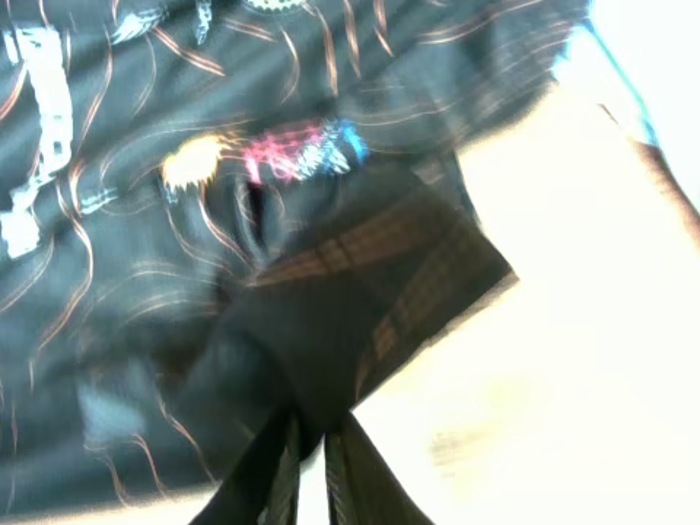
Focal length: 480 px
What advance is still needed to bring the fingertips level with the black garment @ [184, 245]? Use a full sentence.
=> Along where the gripper points, the separation between its tips and the black garment is 110 mm.
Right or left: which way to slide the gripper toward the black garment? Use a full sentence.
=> To line up with the black garment, the gripper must shift left.
